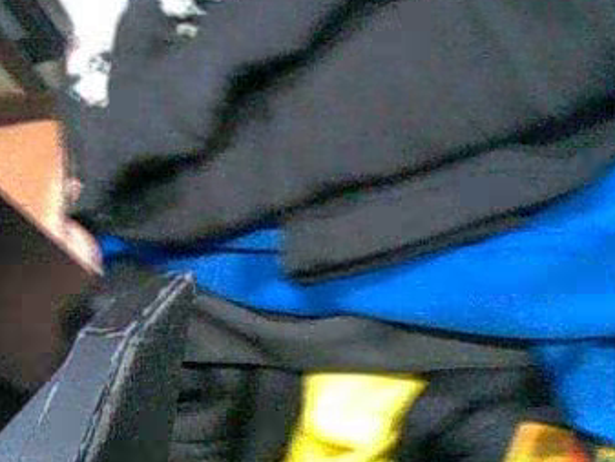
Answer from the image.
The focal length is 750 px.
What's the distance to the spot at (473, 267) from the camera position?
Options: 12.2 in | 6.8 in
6.8 in
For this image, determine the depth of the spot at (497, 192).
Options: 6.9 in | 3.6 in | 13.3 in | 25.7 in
6.9 in
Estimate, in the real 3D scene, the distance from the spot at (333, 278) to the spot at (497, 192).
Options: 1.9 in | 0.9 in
1.9 in
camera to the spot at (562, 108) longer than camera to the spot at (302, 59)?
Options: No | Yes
No
